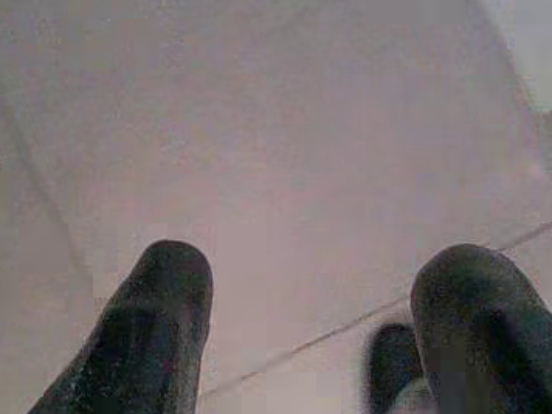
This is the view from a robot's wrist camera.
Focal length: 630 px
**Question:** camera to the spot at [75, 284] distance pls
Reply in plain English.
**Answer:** The estimated depth of the spot at [75, 284] from the camera is 66.1 centimetres.

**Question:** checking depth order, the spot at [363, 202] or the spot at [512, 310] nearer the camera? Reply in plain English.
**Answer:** The spot at [363, 202] and the spot at [512, 310] differ in depth, and the closer of them is the spot at [512, 310].

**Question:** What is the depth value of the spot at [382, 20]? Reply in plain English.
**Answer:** The spot at [382, 20] has a depth from the camera of 63.7 centimetres.

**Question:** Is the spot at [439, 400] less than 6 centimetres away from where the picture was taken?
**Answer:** no

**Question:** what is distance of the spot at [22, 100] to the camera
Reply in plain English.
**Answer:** Seen from the camera, the spot at [22, 100] lies at a depth of 66.9 centimetres.

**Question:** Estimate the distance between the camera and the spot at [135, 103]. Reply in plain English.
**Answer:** The distance from the camera to the spot at [135, 103] comes out to 65.6 centimetres.

